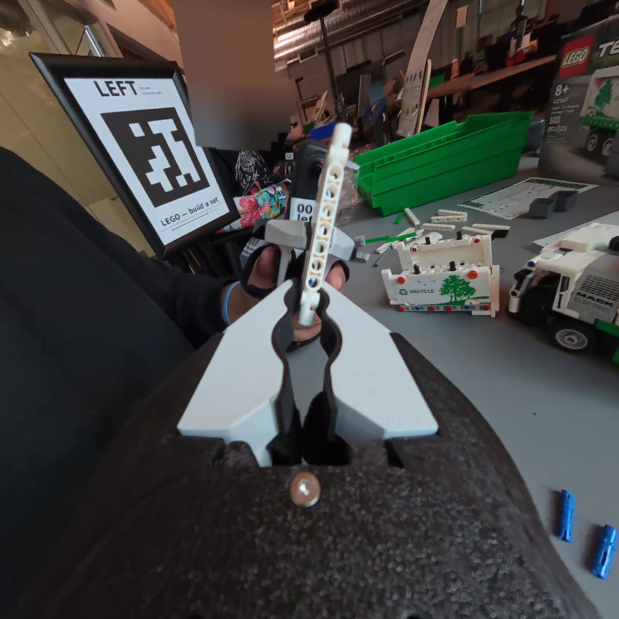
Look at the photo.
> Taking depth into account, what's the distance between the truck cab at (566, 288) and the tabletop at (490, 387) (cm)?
It comes to 9 cm.
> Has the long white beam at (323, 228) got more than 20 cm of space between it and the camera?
no
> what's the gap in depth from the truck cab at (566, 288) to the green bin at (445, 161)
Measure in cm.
That's about 30 cm.
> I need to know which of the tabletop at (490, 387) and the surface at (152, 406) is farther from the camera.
The tabletop at (490, 387), by depth.
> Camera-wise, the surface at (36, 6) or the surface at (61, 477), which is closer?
The surface at (61, 477), by the look of it.
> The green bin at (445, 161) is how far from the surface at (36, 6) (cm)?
Best guess: 343 cm.
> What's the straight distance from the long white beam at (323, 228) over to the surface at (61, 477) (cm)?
Roughly 25 cm in a straight line.
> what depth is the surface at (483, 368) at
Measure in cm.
Its depth is about 22 cm.
